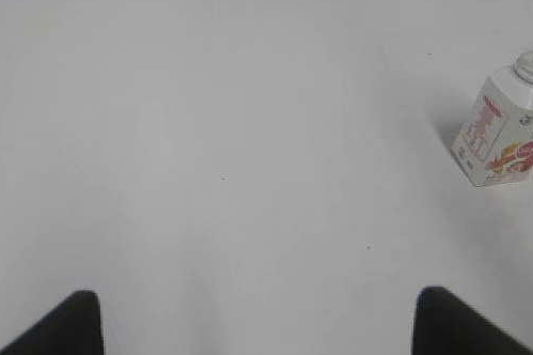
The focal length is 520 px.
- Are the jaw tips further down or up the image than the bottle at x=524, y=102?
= down
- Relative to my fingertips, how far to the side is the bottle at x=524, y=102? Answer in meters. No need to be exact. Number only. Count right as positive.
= 0.20
